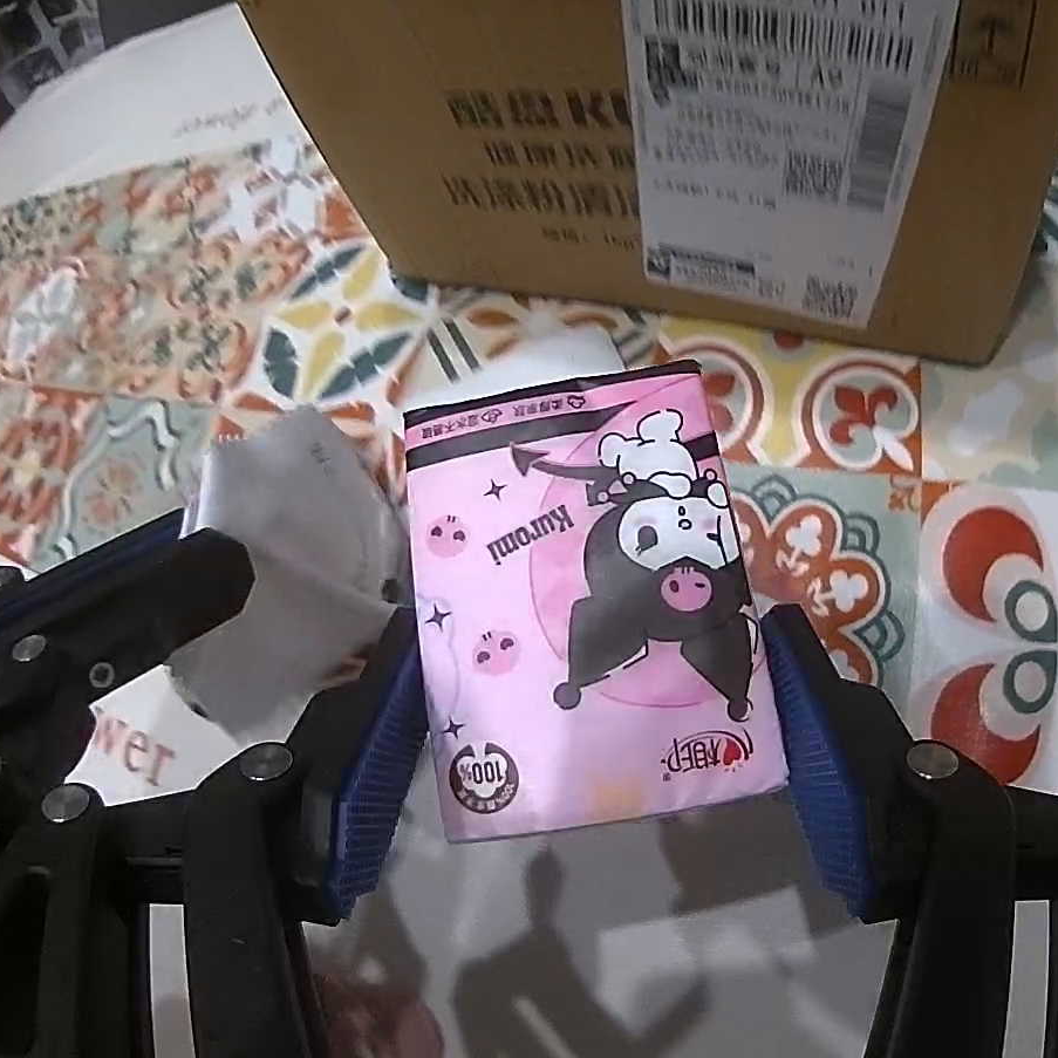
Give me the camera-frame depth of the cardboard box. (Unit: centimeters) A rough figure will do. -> approximately 16 centimetres
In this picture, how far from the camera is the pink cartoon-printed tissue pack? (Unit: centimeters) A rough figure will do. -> approximately 9 centimetres
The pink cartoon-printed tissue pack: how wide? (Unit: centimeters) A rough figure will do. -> approximately 5 centimetres
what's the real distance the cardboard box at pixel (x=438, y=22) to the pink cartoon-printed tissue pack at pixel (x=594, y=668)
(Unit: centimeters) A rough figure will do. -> approximately 16 centimetres
